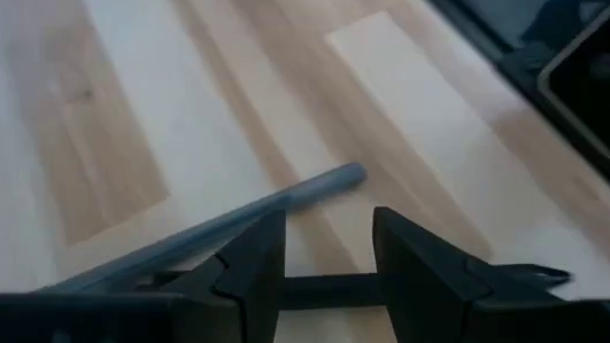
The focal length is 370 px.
Q1. What's the depth of the spot at <112, 172> in this frame?
A) 27.0 cm B) 102.7 cm C) 52.7 cm D) 13.9 cm
A1. D

Q2. i need the depth for the spot at <17, 129>
A) 14.6 cm B) 5.3 cm C) 8.8 cm
A2. A

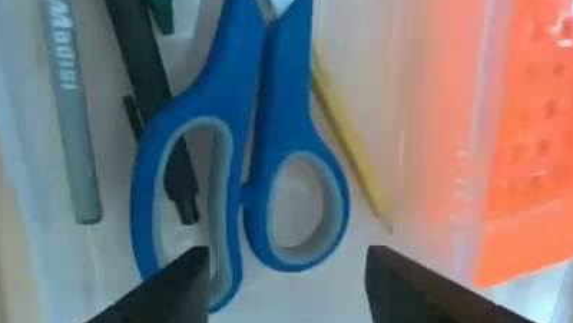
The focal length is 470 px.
Q3. What's the depth of the spot at <318, 306> in this frame?
A) 19.1 cm B) 39.2 cm C) 27.4 cm
A3. A

Q4. i need the depth for the spot at <461, 320>
A) 23.3 cm B) 41.9 cm C) 12.9 cm D) 7.2 cm
A4. D

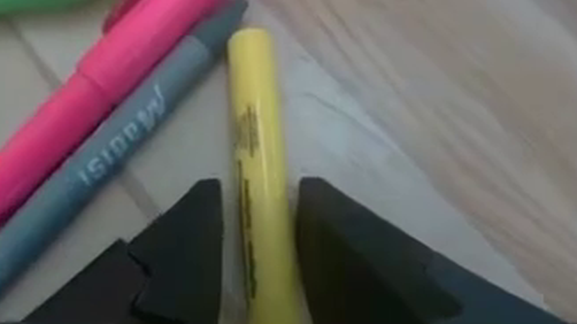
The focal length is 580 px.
Q5. What's the depth of the spot at <319, 321> in this frame?
A) 18.1 cm B) 9.6 cm C) 64.7 cm D) 34.2 cm
A5. B

Q6. i need the depth for the spot at <48, 257>
A) 9.0 cm B) 17.4 cm
A6. A

